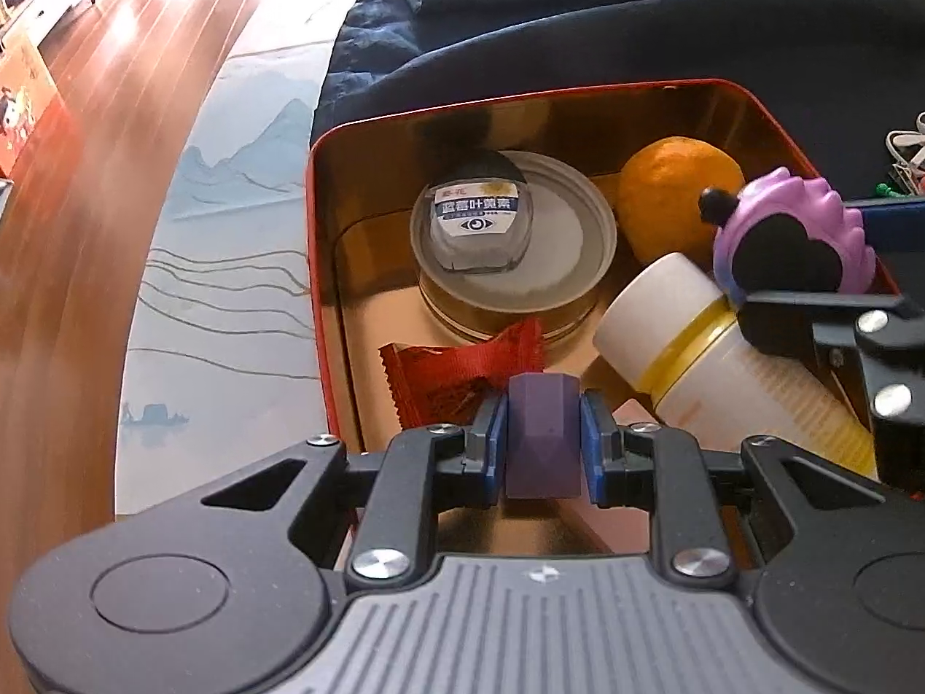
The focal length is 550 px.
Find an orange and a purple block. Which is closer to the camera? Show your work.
Orange: at (663, 179), depth ≈ 18.9 cm
Purple block: at (541, 469), depth ≈ 13.7 cm
Comparison: 13.7 < 18.9
Closer to the camera: purple block
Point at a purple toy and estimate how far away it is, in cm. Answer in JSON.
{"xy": [789, 232], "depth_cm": 14.0}
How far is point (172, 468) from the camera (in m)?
0.163
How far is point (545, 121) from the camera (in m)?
0.211
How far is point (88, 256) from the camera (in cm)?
105.6
